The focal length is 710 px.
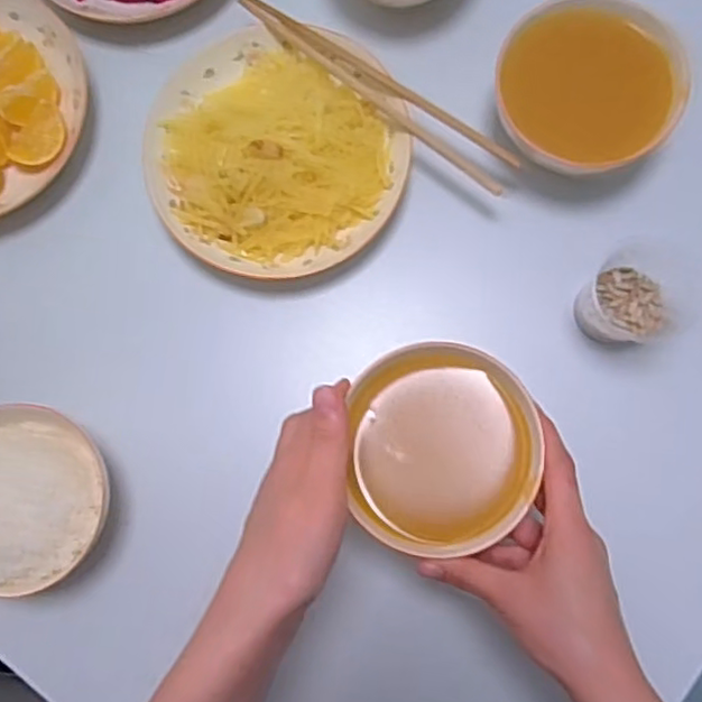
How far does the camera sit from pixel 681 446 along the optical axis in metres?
0.577

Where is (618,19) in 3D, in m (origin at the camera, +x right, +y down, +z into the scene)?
(0.186, -0.233, 0.511)

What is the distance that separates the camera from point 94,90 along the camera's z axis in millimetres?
624

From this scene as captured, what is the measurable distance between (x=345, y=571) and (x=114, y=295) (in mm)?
332

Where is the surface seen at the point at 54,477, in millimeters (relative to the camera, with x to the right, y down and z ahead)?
(-219, 92, 507)

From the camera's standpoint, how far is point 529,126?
52.7cm

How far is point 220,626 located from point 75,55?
49.2 cm

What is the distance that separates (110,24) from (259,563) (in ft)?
1.672

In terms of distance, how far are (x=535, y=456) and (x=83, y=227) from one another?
44.4cm

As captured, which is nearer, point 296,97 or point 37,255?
point 296,97

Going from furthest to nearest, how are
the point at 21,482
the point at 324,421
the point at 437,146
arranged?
the point at 437,146
the point at 21,482
the point at 324,421

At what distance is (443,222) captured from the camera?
59.8cm

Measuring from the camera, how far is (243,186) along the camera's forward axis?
547mm

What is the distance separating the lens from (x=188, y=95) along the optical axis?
0.573m

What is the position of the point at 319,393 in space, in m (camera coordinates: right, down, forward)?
(-0.018, 0.021, 0.365)

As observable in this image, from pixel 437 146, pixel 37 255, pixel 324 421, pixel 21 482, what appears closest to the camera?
pixel 324 421

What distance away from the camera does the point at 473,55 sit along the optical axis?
0.633 m

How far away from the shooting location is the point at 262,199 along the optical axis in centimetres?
54.7

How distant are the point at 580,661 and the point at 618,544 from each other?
21.9 cm

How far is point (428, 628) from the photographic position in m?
0.559

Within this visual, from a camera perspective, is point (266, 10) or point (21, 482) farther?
point (266, 10)

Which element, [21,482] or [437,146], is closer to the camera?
[21,482]

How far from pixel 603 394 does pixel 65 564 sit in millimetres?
440
